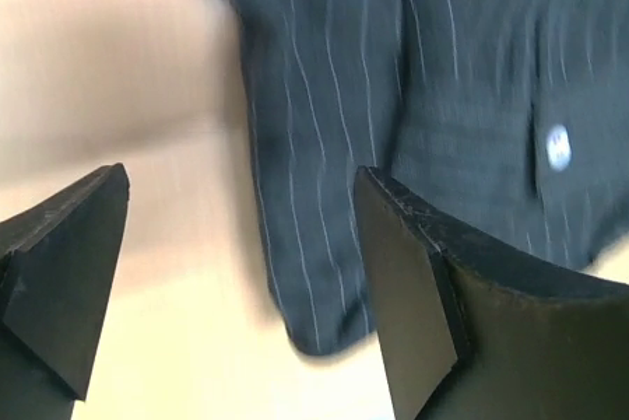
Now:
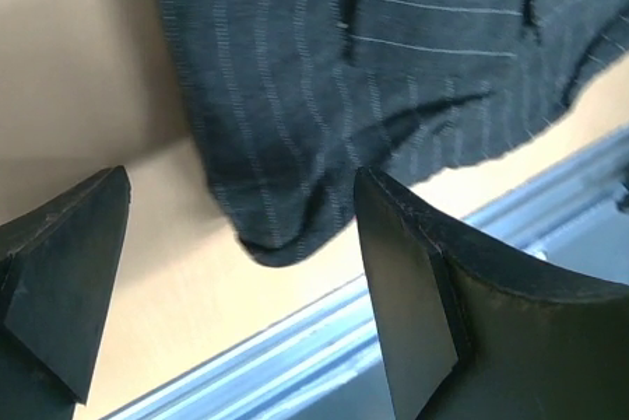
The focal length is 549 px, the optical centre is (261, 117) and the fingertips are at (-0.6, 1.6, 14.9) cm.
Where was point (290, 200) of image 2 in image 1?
[330, 304]
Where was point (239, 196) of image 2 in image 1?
[290, 299]
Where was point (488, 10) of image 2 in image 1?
[491, 189]
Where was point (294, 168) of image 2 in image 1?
[335, 279]
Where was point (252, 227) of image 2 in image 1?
[299, 326]
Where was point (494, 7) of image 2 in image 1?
[496, 187]
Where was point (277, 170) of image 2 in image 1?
[321, 277]
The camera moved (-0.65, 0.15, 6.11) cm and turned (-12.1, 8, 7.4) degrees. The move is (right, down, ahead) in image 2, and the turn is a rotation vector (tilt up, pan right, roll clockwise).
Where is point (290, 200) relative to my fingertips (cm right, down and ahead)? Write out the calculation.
Same point in image 1: (330, 304)
Lens distortion: small
Corrected for the turn = (330, 304) rotated by (12.1, -8, -7.4) degrees = (266, 176)
Parallax in x = 266 − 290 = -24 px
Pixels from centre = 266 − 261 = 5 px
Depth = (focal length × move right − pixels from centre × move ahead) ÷ parallax = (549 × (-0.65) − 5 × 6.11) ÷ (-24) = (-356.85 − 30.55) ÷ (-24) = -387.4 ÷ (-24) = 16.1 cm
Right of the camera = (x − centre x) × depth ÷ focal length = (290 − 261) × 16.1 ÷ 549 = 0.9 cm
Down from the camera = (y − centre y) × depth ÷ focal length = (200 − 117) × 16.1 ÷ 549 = 2.4 cm
From the fingertips = (right, down, depth) − fingertips = (0.9, 2.4, 16.1) − (-0.6, 1.6, 14.9) = (1.5, 0.8, 1.2) cm
Is that point where the fingertips would close? maybe
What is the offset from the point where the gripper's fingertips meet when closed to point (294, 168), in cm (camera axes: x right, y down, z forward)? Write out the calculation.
Same point in image 1: (335, 279)
Lens distortion: small
Corrected for the turn = (335, 279) rotated by (12.1, -8, -7.4) degrees = (269, 152)
Parallax in x = 269 − 294 = -25 px
Pixels from centre = 269 − 261 = 8 px
Depth = (focal length × move right − pixels from centre × move ahead) ÷ parallax = (549 × (-0.65) − 8 × 6.11) ÷ (-25) = (-356.85 − 48.88) ÷ (-25) = -405.73 ÷ (-25) = 16.2 cm
Right of the camera = (x − centre x) × depth ÷ focal length = (294 − 261) × 16.2 ÷ 549 = 1.0 cm
Down from the camera = (y − centre y) × depth ÷ focal length = (168 − 117) × 16.2 ÷ 549 = 1.5 cm
From the fingertips = (right, down, depth) − fingertips = (1.0, 1.5, 16.2) − (-0.6, 1.6, 14.9) = (1.6, -0.1, 1.3) cm
Is that point where the fingertips would close? maybe
